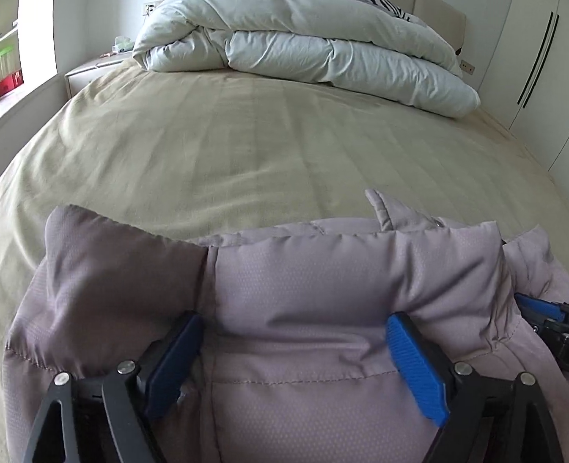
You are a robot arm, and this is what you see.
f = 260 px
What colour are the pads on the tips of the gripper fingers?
Bright blue

Say whether the spot at pixel 116,212 is located less than 50 centimetres from the camera that shot this.
yes

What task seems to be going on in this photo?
A puffy garment seems to be being handled on a bed, perhaps to fold it or lay it out.

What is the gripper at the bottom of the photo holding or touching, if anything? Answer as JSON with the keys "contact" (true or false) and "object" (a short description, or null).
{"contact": true, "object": "mauve padded fabric, likely a puffer jacket"}

